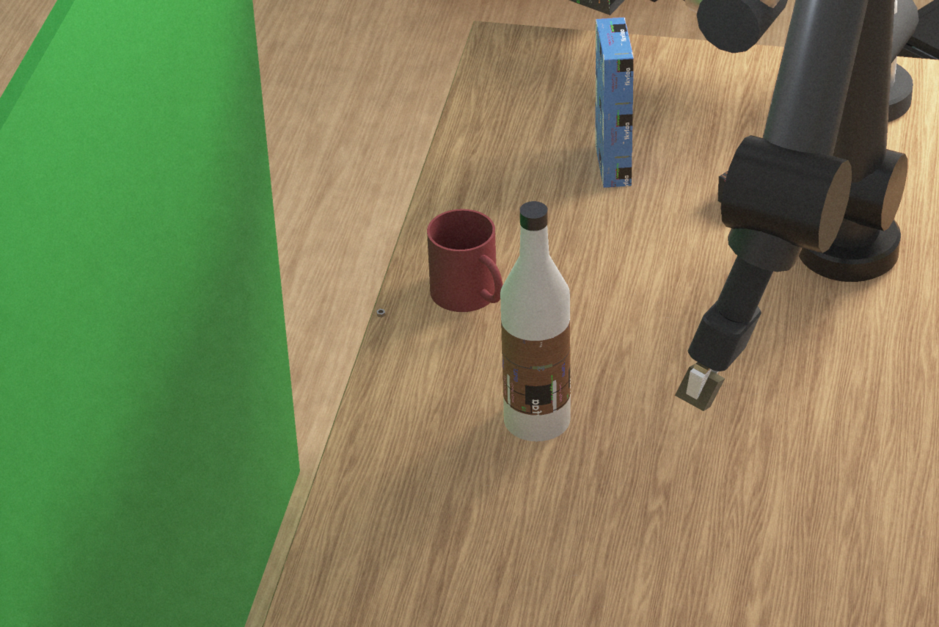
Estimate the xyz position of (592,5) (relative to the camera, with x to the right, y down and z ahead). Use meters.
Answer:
(0.169, -0.423, 3.434)

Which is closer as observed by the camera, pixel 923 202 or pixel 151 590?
pixel 923 202

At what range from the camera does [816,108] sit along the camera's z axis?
2.496 meters

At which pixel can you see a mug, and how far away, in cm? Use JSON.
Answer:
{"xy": [463, 261], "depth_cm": 295.2}

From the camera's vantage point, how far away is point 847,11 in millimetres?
2540

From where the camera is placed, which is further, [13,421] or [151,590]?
[151,590]

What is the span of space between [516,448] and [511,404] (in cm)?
5.2

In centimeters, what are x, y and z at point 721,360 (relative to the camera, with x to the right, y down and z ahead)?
(25.7, 4.8, 255.5)

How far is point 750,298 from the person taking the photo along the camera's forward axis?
8.342 feet

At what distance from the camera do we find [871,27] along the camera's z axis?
278.6 cm

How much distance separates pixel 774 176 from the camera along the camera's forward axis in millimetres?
2457

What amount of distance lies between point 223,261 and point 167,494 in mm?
361

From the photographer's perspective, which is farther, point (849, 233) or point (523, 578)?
point (849, 233)

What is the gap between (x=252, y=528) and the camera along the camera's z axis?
152.23 inches

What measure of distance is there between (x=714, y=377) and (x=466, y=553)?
0.332 metres

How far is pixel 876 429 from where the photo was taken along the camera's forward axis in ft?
9.266

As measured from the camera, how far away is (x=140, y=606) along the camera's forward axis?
3.310 meters

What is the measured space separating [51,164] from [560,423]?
25.15 inches
